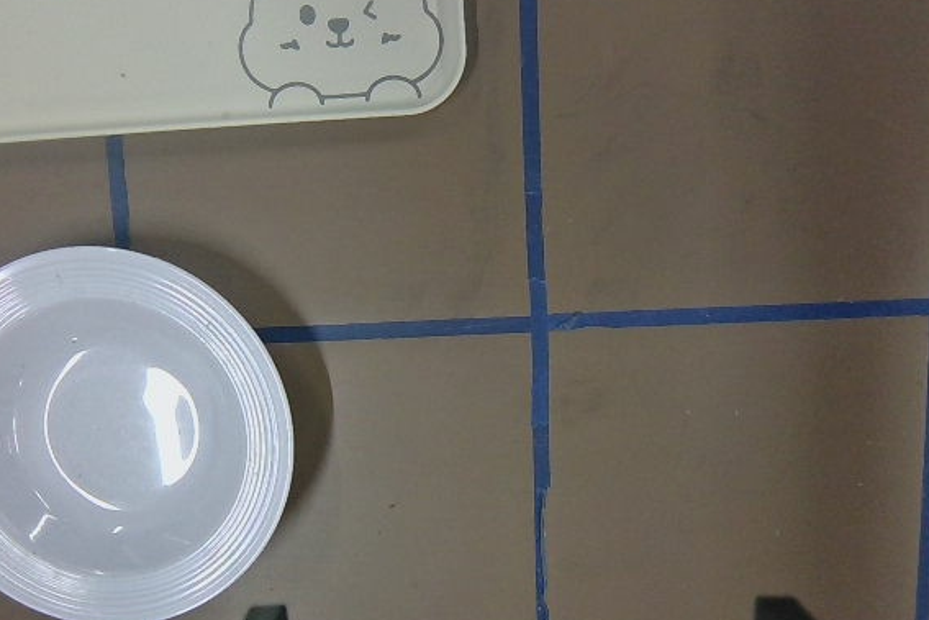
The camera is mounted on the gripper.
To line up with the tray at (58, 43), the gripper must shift left.
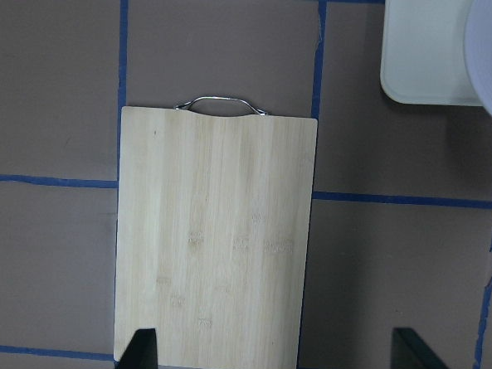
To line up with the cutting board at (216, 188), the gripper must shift left.
